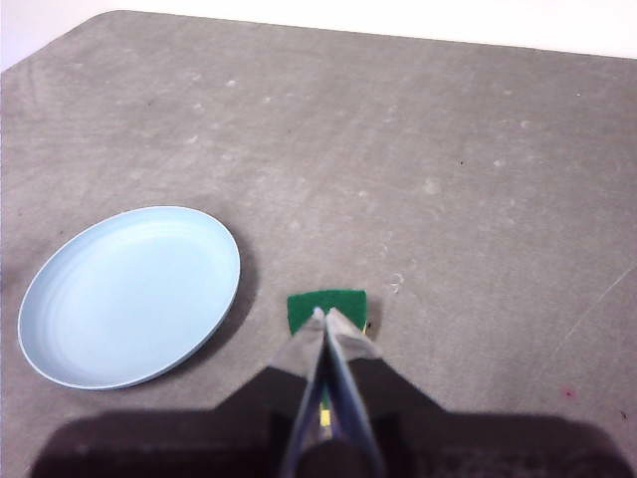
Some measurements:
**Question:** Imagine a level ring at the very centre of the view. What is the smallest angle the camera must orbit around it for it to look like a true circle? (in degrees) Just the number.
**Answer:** 42

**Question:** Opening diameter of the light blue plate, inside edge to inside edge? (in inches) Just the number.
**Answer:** 7.6

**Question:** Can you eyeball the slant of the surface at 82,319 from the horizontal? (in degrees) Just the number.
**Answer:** 1

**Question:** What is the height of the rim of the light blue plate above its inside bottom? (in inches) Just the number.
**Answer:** 0.8

